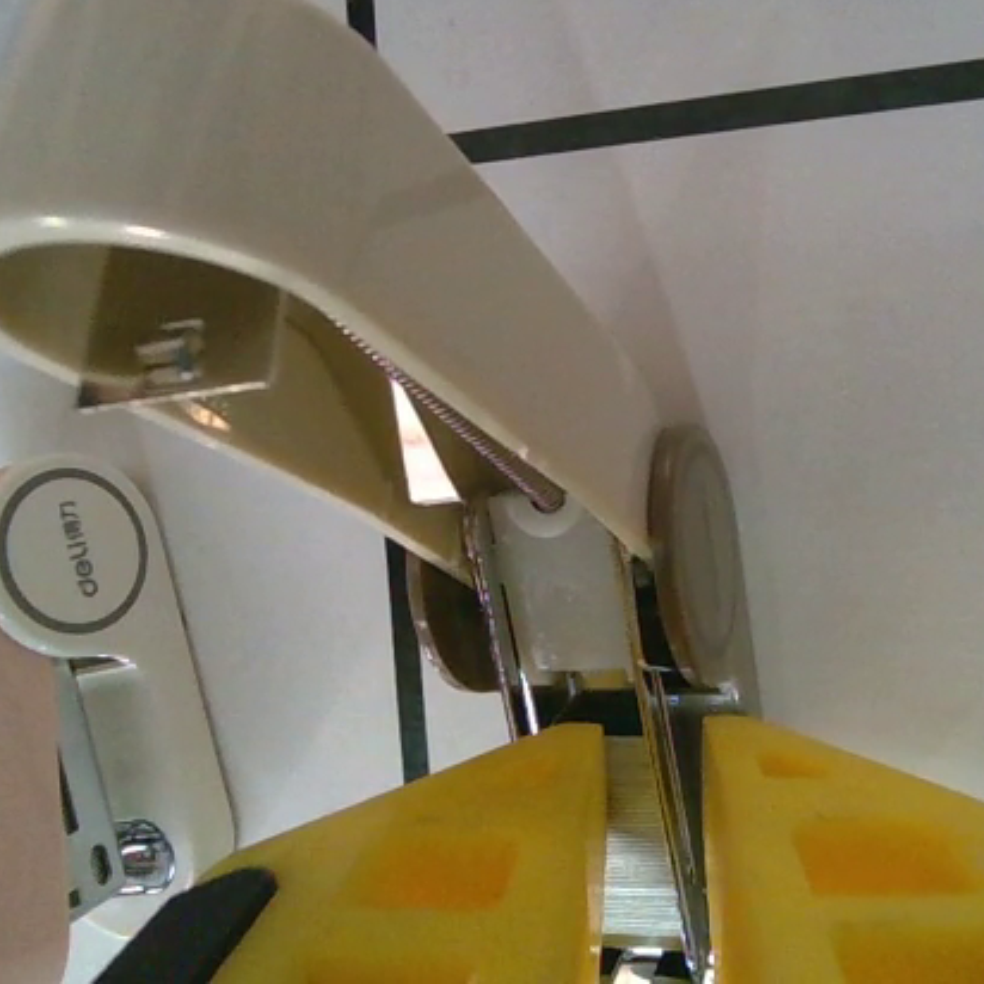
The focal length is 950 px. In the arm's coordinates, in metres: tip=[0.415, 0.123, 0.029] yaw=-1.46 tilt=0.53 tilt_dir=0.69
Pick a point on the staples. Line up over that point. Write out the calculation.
Staples: at (638, 861)
Spot straight below the gripper: (653, 769)
Offset right in the picture ≈ -0.001 m
Offset up in the picture ≈ -0.010 m
Picture right, in the arm's axes = (cos(yaw), sin(yaw)) = (cos(-1.46), sin(-1.46)) = (0.111, -0.994)
Picture up, in the arm's axes = (-sin(yaw), cos(yaw)) = (0.994, 0.111)
Move = offset right × picture right + offset up × picture up = -0.001 × (0.111, -0.994) + (-0.010) × (0.994, 0.111) = (-0.010, 0.000) m
Target = tip + move = (0.415, 0.123) + (-0.010, 0.000) = (0.405, 0.123) m
Distance to move = √((-0.010)² + 0.000²) = 0.010 m
Already lined up (within 0.02 m)? 0.010 < 0.02, so yes
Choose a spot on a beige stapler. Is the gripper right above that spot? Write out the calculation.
Beige stapler: at (347, 199)
Spot straight below the gripper: (653, 769)
Offset right in the picture ≈ 0.000 m
Offset up in the picture ≈ 0.046 m
Picture right, in the arm's axes = (cos(yaw), sin(yaw)) = (cos(-1.46), sin(-1.46)) = (0.111, -0.994)
Picture up, in the arm's axes = (-sin(yaw), cos(yaw)) = (0.994, 0.111)
Move = offset right × picture right + offset up × picture up = 0.000 × (0.111, -0.994) + 0.046 × (0.994, 0.111) = (0.046, 0.005) m
Target = tip + move = (0.415, 0.123) + (0.046, 0.005) = (0.461, 0.128) m
Distance to move = √(0.046² + 0.005²) = 0.046 m
Lined up (within 0.02 m)? 0.046 ≥ 0.02, so no
